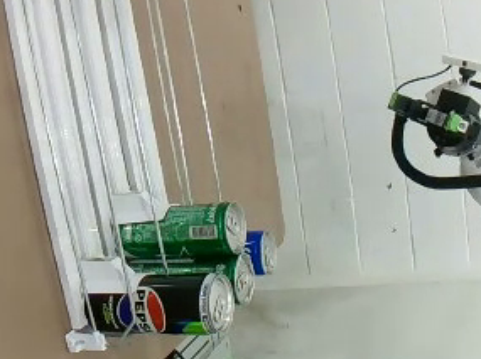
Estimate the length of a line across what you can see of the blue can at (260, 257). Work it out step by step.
Physical size ≈ 4.9 cm
Edges: (260, 231), (260, 275)
Apparent size = 275 - 231 = 44 px
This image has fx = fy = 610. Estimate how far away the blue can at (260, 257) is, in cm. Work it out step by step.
Depth = focal length × physical size / apparent size = 610 × 4.9 / 44 = 67.9 cm
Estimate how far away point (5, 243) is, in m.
0.501
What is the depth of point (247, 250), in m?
0.666
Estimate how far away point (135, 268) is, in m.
0.625
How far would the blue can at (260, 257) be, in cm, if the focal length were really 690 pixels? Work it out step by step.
Depth = focal length × physical size / apparent size = 690 × 4.9 / 44 = 76.8 cm
